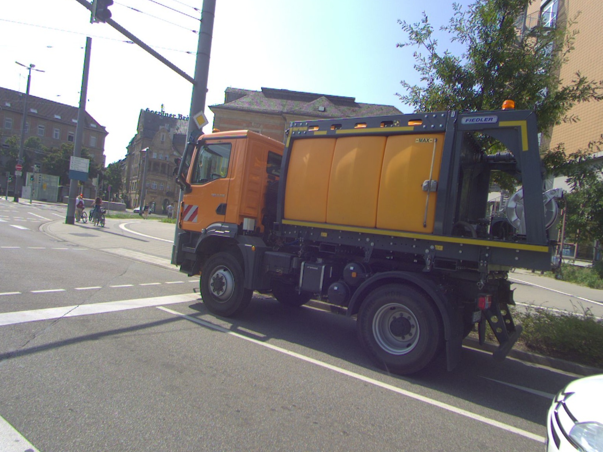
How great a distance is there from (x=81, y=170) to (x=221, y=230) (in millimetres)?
20382

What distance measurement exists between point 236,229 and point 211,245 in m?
0.97

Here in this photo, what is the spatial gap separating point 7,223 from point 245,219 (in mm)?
18510

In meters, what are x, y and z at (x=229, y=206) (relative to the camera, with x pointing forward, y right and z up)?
(6.41, -1.17, 0.30)

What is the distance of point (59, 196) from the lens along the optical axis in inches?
2998

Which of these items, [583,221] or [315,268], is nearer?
[315,268]

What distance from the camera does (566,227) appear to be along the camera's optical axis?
4.21 m

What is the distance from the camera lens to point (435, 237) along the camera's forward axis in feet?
14.5

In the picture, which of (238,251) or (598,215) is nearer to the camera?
(238,251)

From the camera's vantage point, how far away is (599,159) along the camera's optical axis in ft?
19.3

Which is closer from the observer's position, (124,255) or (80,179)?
(124,255)

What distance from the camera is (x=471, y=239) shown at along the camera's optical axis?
4246 mm

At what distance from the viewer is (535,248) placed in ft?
12.7

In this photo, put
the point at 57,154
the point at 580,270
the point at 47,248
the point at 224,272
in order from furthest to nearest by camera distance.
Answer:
1. the point at 57,154
2. the point at 580,270
3. the point at 47,248
4. the point at 224,272

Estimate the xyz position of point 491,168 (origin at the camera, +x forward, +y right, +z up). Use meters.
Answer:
(6.19, 3.04, 0.88)

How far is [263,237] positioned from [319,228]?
144 cm

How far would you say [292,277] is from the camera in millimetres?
6109

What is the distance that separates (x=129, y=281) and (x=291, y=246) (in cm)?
435

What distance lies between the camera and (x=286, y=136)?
5.60 meters

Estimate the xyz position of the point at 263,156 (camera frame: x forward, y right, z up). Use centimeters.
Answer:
(673, -65, 115)

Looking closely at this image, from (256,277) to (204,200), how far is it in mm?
1716

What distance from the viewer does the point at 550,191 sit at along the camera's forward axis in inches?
174

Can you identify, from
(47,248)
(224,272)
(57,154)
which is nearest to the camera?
(224,272)
